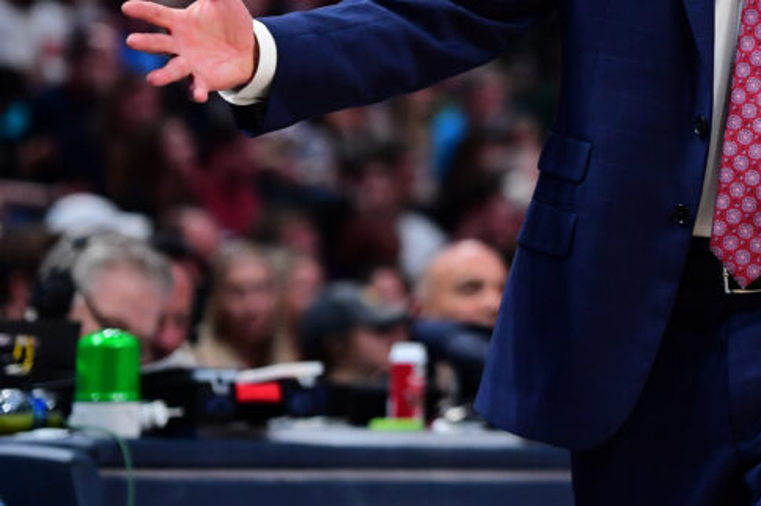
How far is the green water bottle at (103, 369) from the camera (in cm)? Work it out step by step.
Edges: (106, 328), (106, 402)
Real size: about 13.9 cm
Apparent size = 402 - 328 = 74 px
Focal length: about 4150 px
Depth = focal length * real size / apparent size = 4150 * 13.9 / 74 = 779.5 cm
